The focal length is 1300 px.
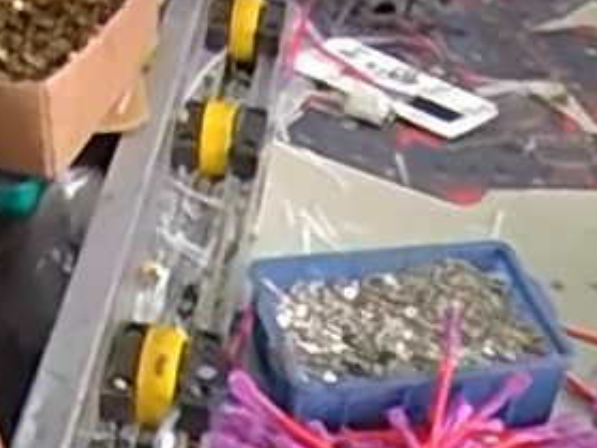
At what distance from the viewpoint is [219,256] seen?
2.311 feet

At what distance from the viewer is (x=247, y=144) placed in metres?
0.777

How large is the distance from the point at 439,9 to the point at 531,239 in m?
0.276

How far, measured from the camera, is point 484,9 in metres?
1.062

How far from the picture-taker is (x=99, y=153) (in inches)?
27.85

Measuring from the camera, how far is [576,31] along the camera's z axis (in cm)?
104.6

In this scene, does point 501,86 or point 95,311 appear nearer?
point 95,311

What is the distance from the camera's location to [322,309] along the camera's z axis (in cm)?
67.1

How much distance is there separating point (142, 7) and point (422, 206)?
0.712ft

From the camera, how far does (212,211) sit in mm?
745

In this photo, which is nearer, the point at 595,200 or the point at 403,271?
the point at 403,271

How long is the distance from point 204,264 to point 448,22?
396mm

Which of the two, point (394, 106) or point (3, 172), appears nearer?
point (3, 172)

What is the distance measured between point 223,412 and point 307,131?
0.328 m

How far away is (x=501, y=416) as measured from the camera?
64.3cm

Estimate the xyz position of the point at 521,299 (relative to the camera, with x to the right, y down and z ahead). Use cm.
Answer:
(11.6, 3.9, 68.5)

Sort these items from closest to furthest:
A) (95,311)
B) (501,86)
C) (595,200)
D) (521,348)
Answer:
(95,311) < (521,348) < (595,200) < (501,86)

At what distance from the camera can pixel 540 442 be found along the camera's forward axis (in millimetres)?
635

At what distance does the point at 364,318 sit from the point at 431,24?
39.5 centimetres

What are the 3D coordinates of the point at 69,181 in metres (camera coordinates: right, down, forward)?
(-0.119, -0.022, 0.670)

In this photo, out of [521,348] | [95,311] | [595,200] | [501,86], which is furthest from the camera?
[501,86]

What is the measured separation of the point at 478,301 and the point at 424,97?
0.918 ft

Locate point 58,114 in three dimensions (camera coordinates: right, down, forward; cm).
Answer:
(-12.2, -5.5, 65.8)
